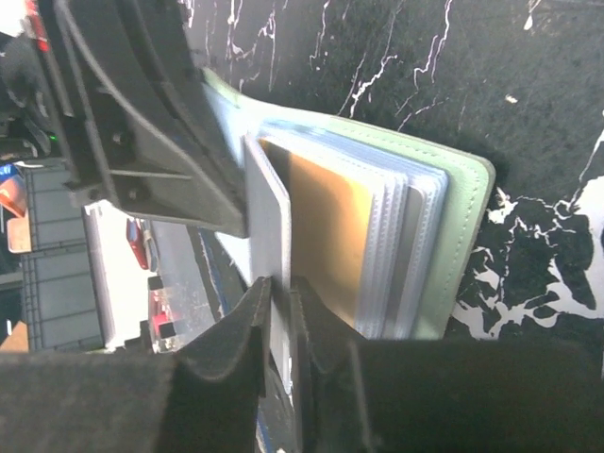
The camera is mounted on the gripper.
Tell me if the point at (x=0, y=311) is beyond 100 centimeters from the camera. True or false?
true

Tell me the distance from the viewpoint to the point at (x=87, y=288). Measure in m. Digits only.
2.248

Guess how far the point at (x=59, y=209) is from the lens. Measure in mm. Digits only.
2462

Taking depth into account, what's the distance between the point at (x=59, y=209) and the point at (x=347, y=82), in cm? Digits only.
275.1

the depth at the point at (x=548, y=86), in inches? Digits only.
3.9

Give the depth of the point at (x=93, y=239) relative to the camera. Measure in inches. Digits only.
95.1

